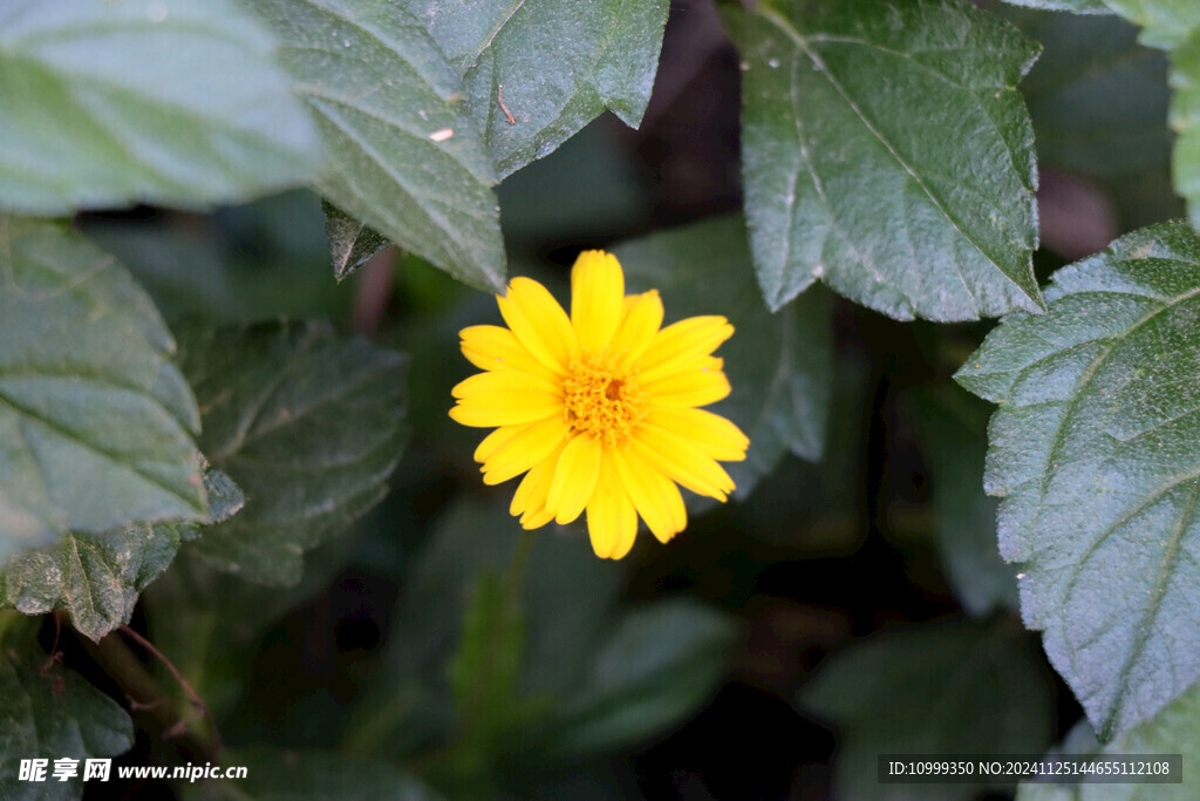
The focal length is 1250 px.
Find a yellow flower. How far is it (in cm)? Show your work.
Location: (599, 407)
Edge pixels: (498, 299), (723, 499)
Size in the image = √((723 - 498)² + (499 - 299)²) = 301 px
Real size ≈ 2.5 cm
Depth = focal length × real size / size in the image = 1250 × 2.5 / 301 = 10.4 cm
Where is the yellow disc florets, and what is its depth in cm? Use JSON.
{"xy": [601, 400], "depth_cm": 10.4}
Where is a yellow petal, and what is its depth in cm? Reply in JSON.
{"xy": [505, 399], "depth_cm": 10.1}
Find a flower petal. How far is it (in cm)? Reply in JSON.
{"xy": [611, 513], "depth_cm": 10.2}
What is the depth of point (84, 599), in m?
0.091
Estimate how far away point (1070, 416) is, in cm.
9.7
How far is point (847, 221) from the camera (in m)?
0.106
